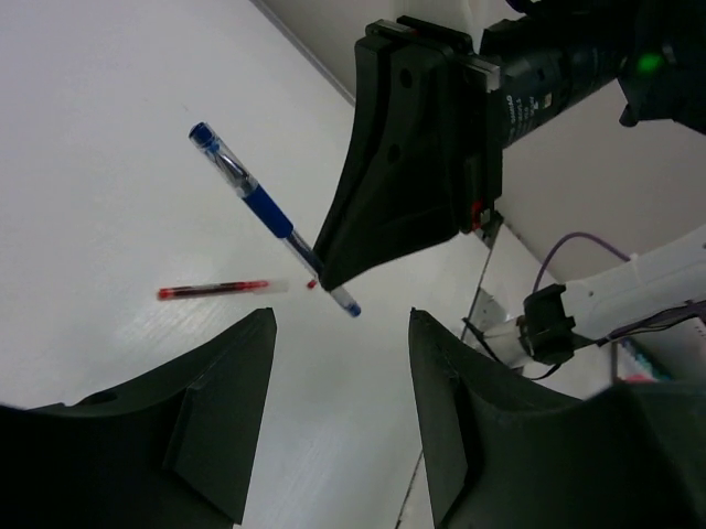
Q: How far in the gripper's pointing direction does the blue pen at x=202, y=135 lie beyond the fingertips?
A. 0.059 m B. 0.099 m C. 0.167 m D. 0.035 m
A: A
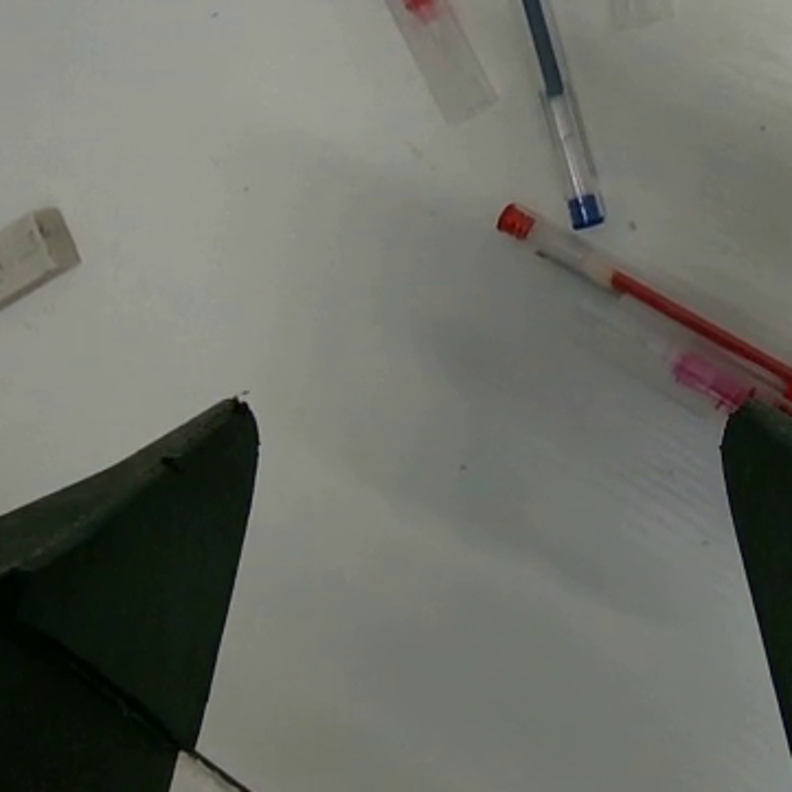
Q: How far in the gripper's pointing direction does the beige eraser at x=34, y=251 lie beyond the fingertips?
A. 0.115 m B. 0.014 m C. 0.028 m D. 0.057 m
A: A
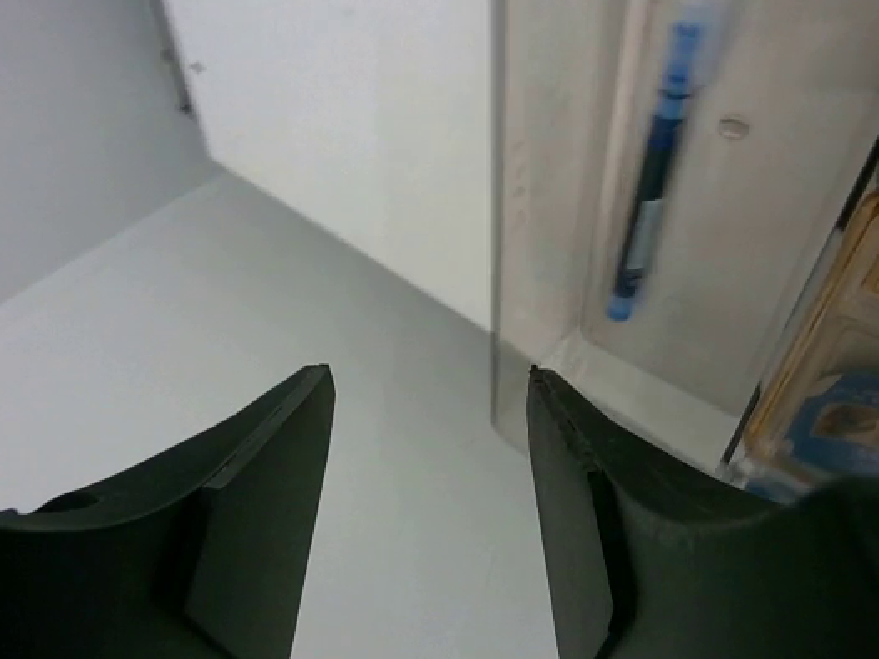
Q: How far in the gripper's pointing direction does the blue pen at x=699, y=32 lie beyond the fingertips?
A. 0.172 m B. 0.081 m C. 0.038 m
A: B
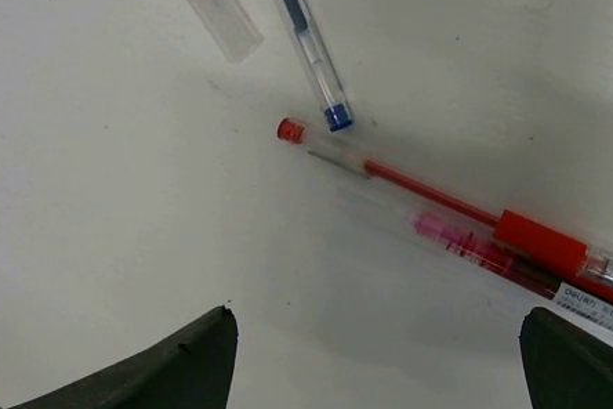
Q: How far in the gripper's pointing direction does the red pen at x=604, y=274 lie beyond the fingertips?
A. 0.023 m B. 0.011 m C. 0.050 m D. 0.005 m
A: A
